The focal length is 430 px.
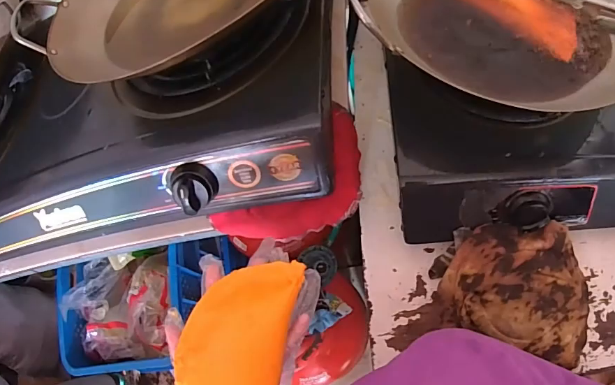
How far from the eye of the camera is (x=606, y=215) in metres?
0.516

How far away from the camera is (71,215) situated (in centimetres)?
47.7

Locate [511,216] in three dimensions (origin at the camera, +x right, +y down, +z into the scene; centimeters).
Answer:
(22.4, 2.2, 43.9)

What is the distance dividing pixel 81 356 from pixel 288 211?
0.726m

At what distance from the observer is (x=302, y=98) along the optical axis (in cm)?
41.1

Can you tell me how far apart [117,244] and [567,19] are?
2.022 feet

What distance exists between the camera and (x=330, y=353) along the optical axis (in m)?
0.862

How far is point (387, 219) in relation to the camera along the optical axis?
537 mm

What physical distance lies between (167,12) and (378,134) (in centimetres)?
32.0

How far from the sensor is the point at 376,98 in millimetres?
593

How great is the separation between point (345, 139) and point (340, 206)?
7.9cm

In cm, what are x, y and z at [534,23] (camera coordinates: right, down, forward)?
(23.6, -20.7, 41.3)

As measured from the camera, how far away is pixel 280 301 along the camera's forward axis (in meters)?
0.362

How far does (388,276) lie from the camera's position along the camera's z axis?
51.2cm

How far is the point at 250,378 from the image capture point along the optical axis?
1.085ft

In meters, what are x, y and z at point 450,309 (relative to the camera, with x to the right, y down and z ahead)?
(0.169, 0.138, 0.475)
